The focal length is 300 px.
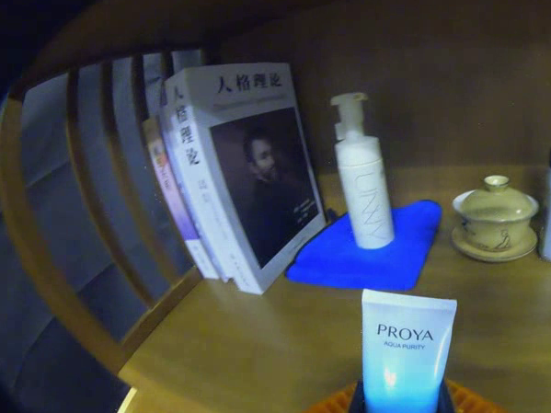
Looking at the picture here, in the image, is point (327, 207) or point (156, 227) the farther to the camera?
point (327, 207)

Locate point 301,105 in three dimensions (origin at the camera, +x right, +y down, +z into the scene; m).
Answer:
(0.022, -0.148, 0.369)

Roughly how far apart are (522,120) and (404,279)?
0.792 feet

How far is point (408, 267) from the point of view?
9.15 inches

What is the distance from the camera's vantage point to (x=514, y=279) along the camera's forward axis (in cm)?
18.2

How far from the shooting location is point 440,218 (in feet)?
1.015

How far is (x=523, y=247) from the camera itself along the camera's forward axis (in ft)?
0.632

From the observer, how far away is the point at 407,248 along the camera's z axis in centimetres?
25.5

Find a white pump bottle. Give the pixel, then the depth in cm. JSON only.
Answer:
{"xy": [361, 178], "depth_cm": 26.5}

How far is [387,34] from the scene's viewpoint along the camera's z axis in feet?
0.920

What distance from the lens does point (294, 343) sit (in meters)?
0.212

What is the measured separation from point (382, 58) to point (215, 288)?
35.3 centimetres

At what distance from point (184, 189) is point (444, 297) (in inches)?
10.67

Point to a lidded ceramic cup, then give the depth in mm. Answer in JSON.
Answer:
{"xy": [496, 215], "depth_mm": 192}

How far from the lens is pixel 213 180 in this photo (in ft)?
0.866

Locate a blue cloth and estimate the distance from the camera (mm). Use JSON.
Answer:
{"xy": [368, 258], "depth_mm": 260}

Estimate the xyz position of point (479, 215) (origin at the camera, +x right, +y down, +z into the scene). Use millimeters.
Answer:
(163, 4, 203)

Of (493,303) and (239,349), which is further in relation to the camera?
(239,349)

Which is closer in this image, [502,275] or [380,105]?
[502,275]

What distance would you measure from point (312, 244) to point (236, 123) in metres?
0.160
